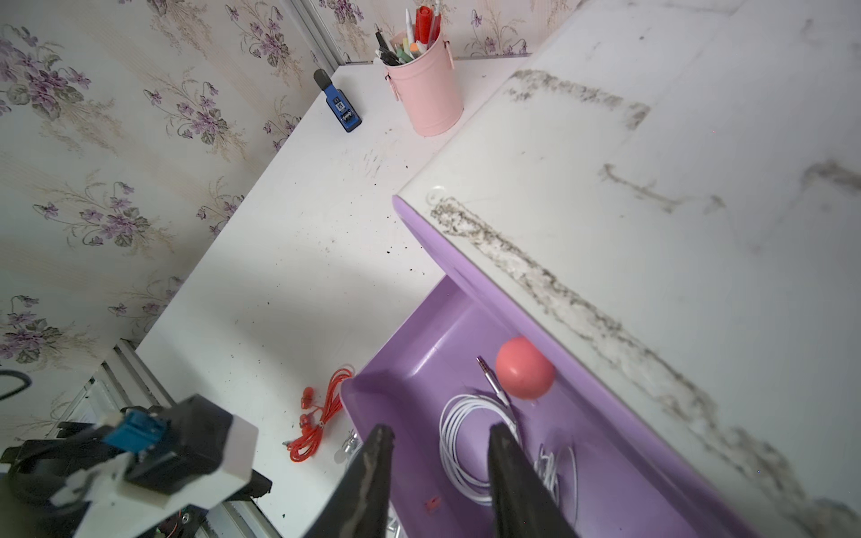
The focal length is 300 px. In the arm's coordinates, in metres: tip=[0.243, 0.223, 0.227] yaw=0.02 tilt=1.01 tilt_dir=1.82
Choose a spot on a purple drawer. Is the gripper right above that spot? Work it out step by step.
Purple drawer: at (400, 344)
Going straight down, the gripper lands at: (435, 439)
Error right in the image: about -0.079 m
Error up in the image: about 0.069 m
Image right, in the arm's axes = (cos(yaw), sin(yaw)) = (cos(0.02), sin(0.02)) = (1.000, 0.020)
Image up, in the arm's axes = (-sin(yaw), cos(yaw)) = (-0.020, 1.000)
Move = error right * image right + error up * image up = -0.079 * (1.000, 0.020) + 0.069 * (-0.020, 1.000) = (-0.080, 0.067) m
Target = tip + move = (0.243, 0.223) + (-0.080, 0.067) = (0.163, 0.290) m
Length of the move = sqrt((-0.080)^2 + 0.067^2) = 0.104 m
Lined up (within 0.02 m)? 0.104 >= 0.02, so no
